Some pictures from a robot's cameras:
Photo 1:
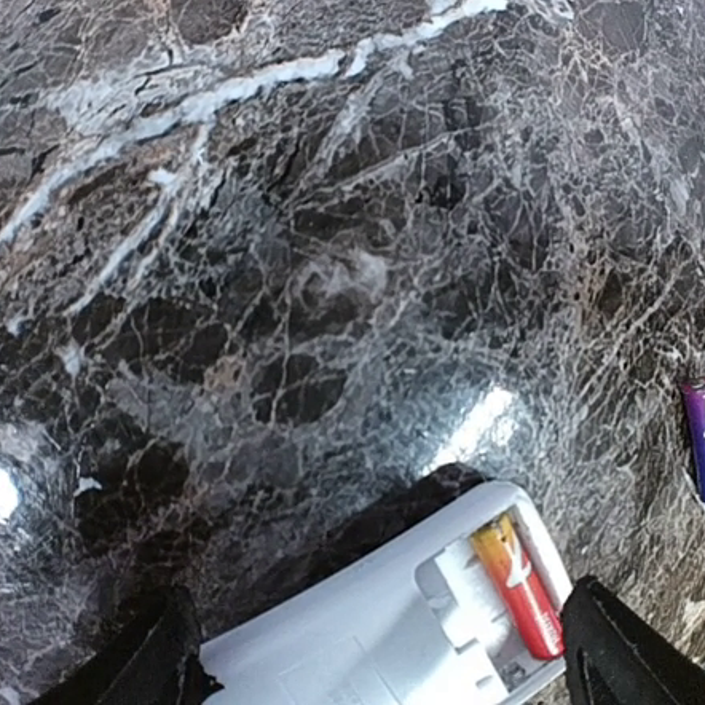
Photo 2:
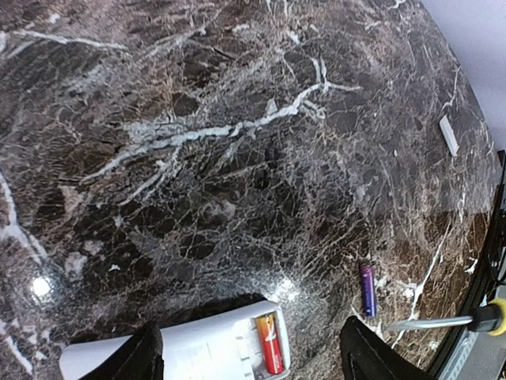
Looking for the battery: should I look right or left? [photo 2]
right
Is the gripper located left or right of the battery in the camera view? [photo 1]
left
